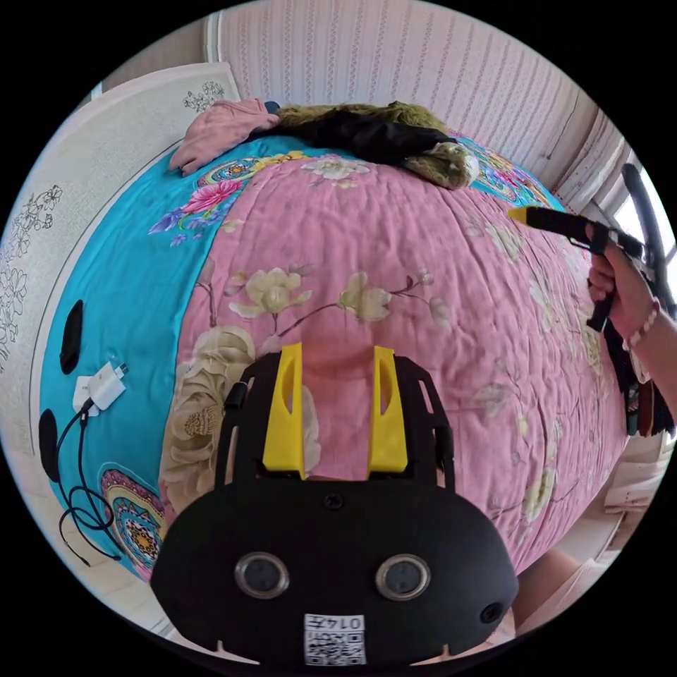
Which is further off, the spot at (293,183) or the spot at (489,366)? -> The spot at (293,183).
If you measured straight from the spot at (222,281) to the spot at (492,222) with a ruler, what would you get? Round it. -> Roughly 18 inches.
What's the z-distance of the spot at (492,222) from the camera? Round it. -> Roughly 10 inches.
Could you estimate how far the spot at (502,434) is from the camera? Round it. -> Roughly 5 inches.
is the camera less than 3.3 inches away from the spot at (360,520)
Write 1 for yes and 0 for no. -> 1
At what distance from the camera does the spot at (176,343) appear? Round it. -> Roughly 6 inches.
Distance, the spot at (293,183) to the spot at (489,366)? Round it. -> Roughly 14 inches.
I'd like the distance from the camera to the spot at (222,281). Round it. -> Roughly 7 inches.
